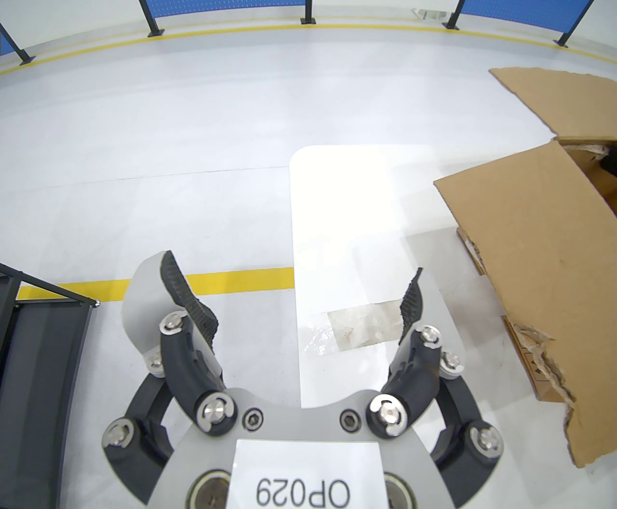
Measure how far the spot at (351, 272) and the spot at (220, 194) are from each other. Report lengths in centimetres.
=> approx. 105.4 centimetres
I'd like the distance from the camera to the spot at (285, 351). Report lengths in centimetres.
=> approx. 87.0 centimetres
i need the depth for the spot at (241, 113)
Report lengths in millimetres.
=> approx. 1452 millimetres
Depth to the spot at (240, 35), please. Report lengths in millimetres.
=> approx. 1927 millimetres
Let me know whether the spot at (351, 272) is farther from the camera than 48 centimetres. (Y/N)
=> N
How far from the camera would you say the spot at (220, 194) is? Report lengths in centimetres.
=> approx. 117.4 centimetres
